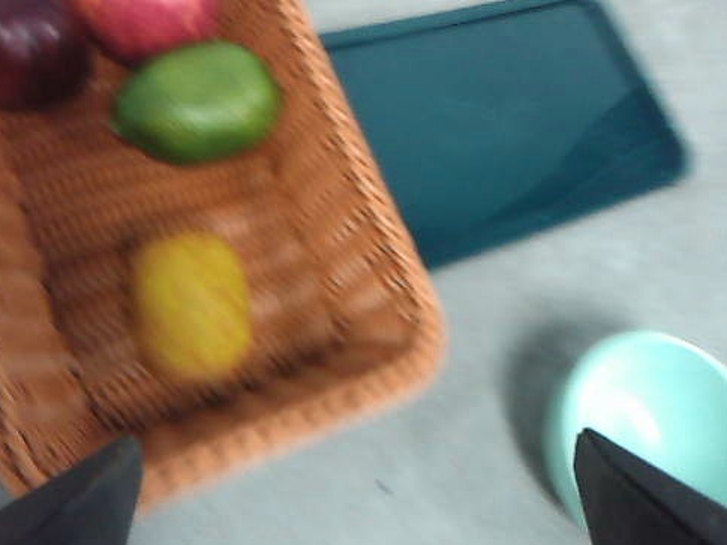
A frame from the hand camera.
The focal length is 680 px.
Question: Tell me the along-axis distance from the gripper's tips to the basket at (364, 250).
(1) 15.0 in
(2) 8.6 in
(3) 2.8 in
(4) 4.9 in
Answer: 2

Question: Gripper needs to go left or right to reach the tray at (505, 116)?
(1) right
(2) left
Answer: 1

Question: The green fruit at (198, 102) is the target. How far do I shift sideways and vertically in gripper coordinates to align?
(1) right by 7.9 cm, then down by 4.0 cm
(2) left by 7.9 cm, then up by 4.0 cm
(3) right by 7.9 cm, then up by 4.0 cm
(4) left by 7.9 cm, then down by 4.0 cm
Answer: 2

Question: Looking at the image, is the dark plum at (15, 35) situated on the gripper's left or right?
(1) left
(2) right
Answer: 1

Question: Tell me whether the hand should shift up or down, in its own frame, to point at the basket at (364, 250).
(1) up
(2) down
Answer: 2

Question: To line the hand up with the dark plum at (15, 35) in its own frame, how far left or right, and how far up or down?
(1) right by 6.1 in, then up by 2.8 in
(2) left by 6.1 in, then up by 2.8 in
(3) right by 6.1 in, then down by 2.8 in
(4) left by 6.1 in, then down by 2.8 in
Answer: 2

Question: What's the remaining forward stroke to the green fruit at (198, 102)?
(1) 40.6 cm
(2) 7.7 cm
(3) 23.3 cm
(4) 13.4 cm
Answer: 3

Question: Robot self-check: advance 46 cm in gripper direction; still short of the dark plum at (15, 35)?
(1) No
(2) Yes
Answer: 1

